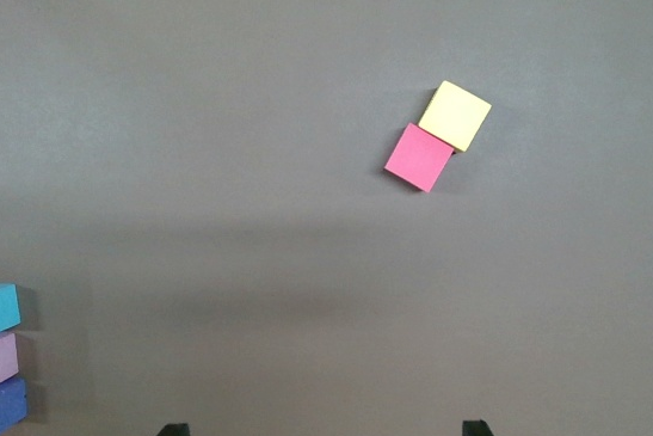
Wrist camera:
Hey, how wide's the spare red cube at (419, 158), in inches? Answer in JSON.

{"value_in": 2.4}

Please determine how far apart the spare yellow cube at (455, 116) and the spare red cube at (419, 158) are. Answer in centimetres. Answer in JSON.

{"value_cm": 6.1}

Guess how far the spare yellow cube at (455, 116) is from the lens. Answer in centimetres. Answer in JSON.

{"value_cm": 52.2}

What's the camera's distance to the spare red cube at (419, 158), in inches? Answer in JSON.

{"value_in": 21.1}

